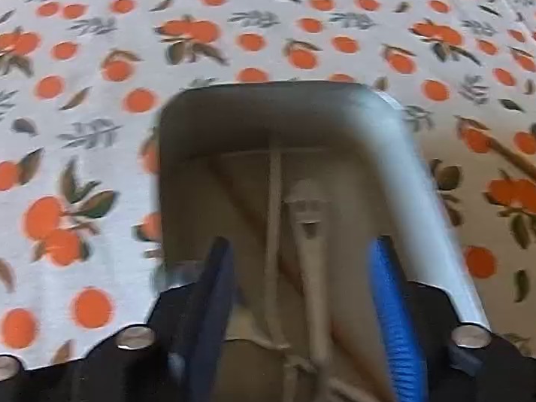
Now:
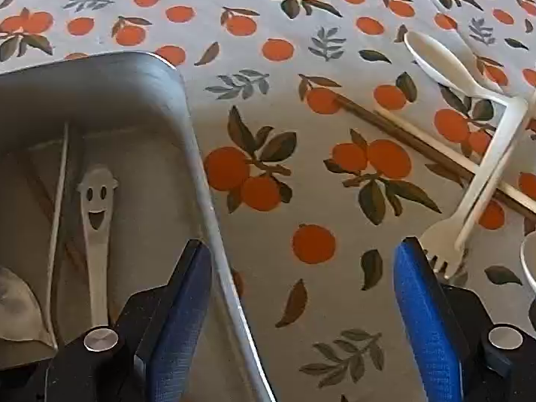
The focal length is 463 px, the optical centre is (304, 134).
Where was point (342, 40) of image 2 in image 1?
[485, 87]
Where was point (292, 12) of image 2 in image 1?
[442, 56]
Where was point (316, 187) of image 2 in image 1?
[479, 215]
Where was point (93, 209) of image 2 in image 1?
[307, 220]
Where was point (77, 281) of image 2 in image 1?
[285, 284]
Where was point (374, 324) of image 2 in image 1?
[525, 330]
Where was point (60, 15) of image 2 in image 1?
[227, 27]
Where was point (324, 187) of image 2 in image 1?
[485, 215]
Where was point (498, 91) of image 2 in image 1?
out of view
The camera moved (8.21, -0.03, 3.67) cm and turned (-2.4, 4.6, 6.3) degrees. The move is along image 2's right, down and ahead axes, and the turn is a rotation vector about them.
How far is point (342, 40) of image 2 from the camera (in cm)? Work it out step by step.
Match in image 1: (485, 87)
Lens distortion: too large to triangulate
Depth ~ 31.3 cm
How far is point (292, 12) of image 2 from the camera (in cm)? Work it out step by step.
Match in image 1: (442, 56)
Lens distortion: too large to triangulate
Depth ~ 32.5 cm
